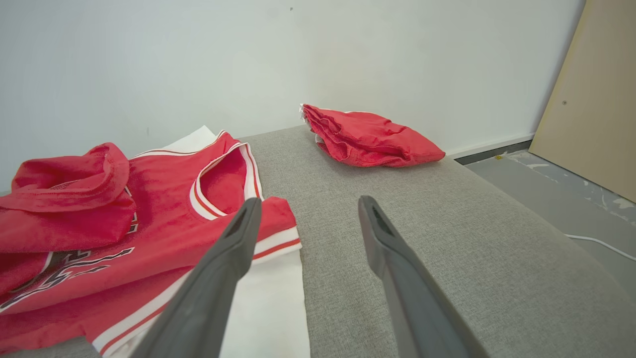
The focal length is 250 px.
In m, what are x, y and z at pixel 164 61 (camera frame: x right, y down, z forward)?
(-0.319, -0.244, 0.499)

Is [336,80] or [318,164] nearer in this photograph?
[318,164]

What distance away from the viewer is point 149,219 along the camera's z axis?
24.5cm

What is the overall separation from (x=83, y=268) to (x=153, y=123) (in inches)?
17.57

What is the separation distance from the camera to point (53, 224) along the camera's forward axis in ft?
0.633

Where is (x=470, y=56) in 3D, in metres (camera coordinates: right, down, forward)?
(0.438, -0.348, 0.681)

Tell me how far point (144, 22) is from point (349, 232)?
0.559 m

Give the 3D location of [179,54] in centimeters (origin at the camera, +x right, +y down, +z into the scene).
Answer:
(-28.7, -26.0, 50.1)

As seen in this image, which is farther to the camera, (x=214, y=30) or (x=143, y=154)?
(x=214, y=30)

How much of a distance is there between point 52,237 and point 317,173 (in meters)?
0.255

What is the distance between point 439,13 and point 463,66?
0.174 metres

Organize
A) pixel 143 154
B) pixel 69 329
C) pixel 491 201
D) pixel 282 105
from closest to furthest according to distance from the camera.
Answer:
pixel 69 329
pixel 491 201
pixel 143 154
pixel 282 105

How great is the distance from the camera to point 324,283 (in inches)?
7.50

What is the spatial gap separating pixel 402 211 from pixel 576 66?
987 mm

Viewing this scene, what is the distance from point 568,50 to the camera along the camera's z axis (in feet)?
2.458

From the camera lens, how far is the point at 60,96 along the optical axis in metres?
0.472

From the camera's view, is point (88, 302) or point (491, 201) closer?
point (88, 302)

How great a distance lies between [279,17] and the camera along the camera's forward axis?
0.516 m

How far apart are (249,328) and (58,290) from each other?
13.7 centimetres

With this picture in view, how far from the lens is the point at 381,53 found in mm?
611

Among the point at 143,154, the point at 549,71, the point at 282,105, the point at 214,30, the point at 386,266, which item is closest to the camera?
the point at 386,266

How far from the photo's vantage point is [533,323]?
0.160 metres

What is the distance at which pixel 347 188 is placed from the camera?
11.11 inches
